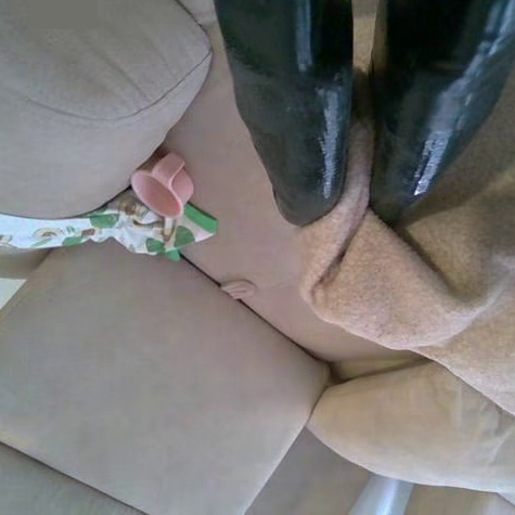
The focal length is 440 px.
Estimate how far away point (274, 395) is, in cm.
86.1
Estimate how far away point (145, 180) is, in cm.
50.8
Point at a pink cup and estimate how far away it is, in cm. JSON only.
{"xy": [165, 185], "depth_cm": 50.2}
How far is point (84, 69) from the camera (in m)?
0.283
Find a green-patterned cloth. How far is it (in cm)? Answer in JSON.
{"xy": [78, 227], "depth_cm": 56.0}
